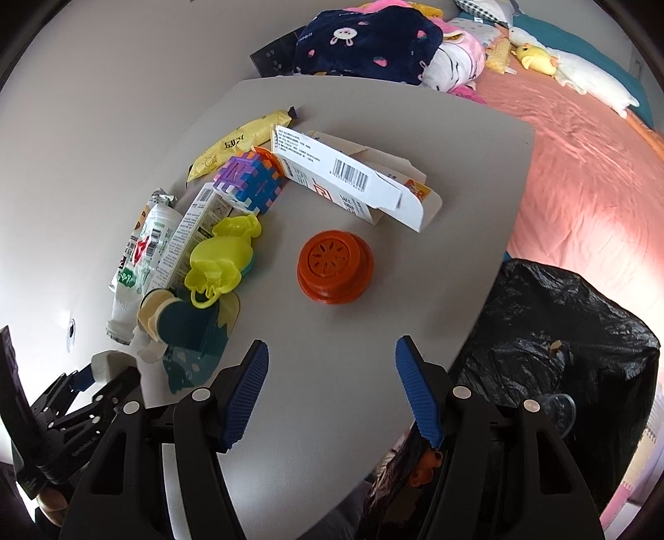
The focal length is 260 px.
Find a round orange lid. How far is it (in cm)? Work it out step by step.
Location: (335, 265)
Edge pixels: (298, 260), (372, 274)
Size in the image = sqrt((372 - 298)^2 + (274 - 260)^2) = 75 px
Actual size ≈ 4.1 cm
Distance = focal length * actual size / size in the image = 260 * 4.1 / 75 = 14.2 cm
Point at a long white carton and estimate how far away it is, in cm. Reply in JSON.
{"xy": [369, 182], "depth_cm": 13.0}
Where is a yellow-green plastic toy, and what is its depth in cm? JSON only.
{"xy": [220, 261], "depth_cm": 15.9}
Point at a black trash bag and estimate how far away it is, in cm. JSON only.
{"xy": [545, 332], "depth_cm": 28.9}
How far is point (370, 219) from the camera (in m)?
0.165
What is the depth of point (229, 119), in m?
0.298
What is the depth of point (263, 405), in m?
0.151
